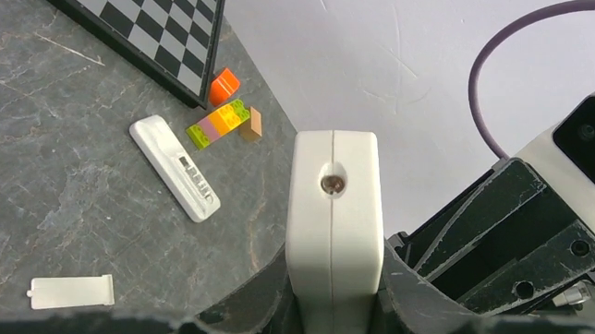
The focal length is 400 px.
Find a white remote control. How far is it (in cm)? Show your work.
Pixel: (154, 137)
Edges: (142, 120), (209, 215)
Size in the image = √((209 - 142)² + (215 - 120)²) = 116 px
Physical size ≈ 12.9 cm
Distance from the camera = focal length × physical size / size in the image = 400 × 12.9 / 116 = 44.5 cm
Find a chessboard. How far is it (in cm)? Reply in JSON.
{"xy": [149, 5], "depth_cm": 52.5}
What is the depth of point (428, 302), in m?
0.083
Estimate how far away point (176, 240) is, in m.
0.434
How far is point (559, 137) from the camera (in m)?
0.210
